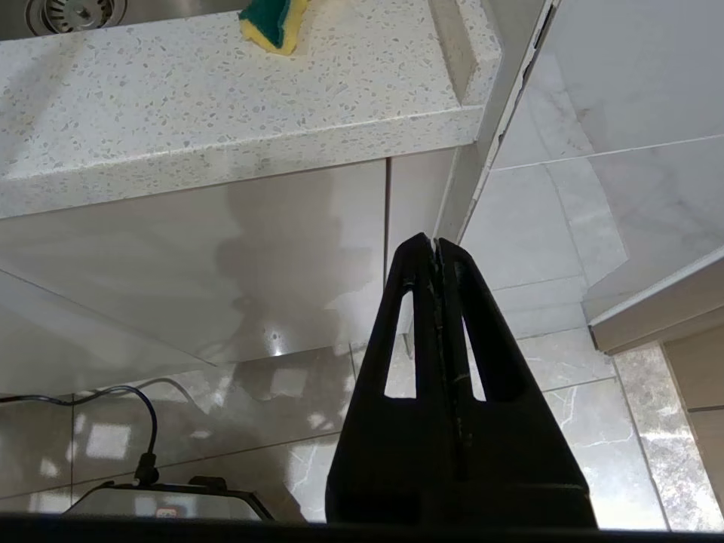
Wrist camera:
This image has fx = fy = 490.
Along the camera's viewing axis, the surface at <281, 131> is 28 centimetres out.
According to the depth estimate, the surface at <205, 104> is 29 centimetres from the camera.
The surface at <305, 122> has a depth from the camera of 28 centimetres.
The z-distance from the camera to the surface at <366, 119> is 28 centimetres.
